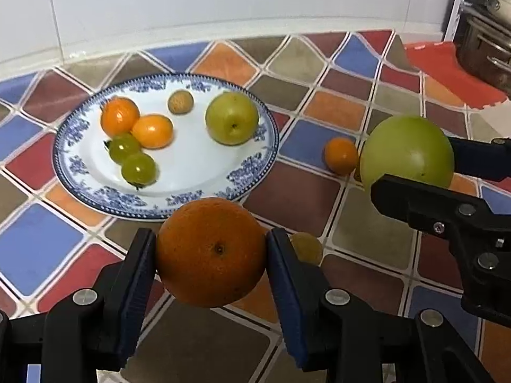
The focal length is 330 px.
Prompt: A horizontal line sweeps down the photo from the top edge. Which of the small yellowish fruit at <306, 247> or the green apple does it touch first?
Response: the green apple

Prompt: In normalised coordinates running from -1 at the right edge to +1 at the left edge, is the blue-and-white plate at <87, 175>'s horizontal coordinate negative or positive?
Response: positive

